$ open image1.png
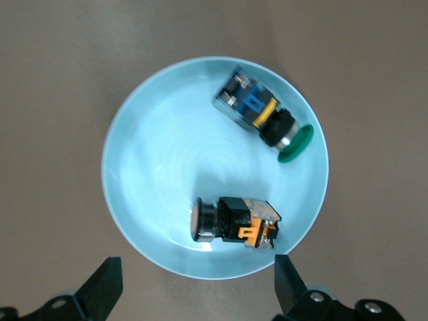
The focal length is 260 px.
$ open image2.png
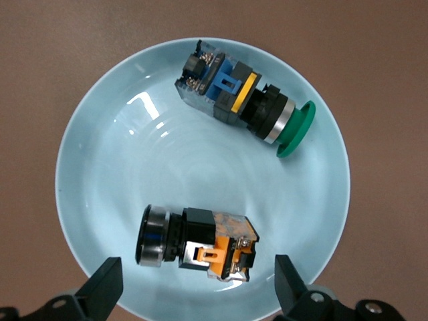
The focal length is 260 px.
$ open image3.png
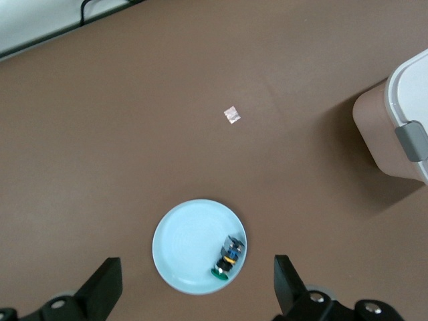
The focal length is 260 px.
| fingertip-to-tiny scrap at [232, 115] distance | 0.408 meters |
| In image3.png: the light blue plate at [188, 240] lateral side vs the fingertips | left |
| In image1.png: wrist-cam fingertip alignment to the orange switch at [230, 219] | 0.022 meters to the right and 0.017 meters up |
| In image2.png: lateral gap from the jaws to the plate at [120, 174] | 0.056 meters to the left |
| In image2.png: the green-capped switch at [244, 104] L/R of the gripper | right |
